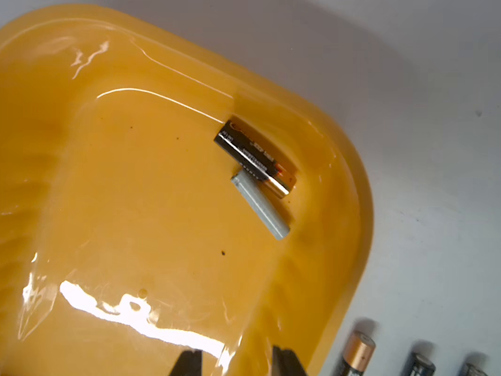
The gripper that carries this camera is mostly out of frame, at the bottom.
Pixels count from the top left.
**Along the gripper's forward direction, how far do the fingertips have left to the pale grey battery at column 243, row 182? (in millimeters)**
Looking down the gripper's axis, the fingertips are behind the pale grey battery at column 243, row 182 by 91 mm.

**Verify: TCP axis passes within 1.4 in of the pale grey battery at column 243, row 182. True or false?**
true

